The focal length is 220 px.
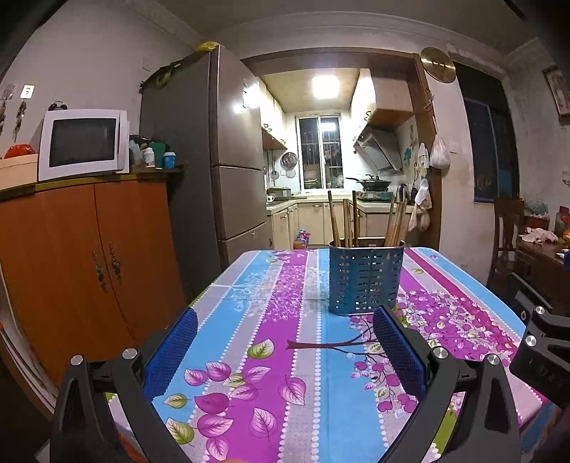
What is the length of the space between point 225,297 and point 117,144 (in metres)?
0.672

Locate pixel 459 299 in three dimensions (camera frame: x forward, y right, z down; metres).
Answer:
(0.390, 0.419, 0.136)

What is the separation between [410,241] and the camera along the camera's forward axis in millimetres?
1728

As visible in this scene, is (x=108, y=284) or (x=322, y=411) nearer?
(x=322, y=411)

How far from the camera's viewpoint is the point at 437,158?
47.66 inches

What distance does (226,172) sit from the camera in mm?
982

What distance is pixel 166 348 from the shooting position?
0.075m

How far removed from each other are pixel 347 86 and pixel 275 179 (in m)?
1.968

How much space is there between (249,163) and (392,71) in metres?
1.613

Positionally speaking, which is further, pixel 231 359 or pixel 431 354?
pixel 231 359

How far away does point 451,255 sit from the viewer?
1.399 metres

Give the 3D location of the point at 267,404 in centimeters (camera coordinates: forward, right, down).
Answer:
(22.6, -2.1, 20.8)

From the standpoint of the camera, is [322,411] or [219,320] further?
[219,320]

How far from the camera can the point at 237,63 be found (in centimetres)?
94.3

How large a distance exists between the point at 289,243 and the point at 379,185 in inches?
49.80

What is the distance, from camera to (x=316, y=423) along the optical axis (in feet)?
0.632

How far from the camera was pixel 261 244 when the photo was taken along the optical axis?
140.5 centimetres

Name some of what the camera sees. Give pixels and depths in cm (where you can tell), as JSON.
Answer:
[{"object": "orange wooden cabinet", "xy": [89, 256]}, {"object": "white microwave", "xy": [82, 142]}, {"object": "blue perforated utensil holder", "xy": [365, 280], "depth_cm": 38.9}, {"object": "floral tablecloth", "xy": [278, 321], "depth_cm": 41.9}, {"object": "tall fridge", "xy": [214, 160], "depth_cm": 92.7}]
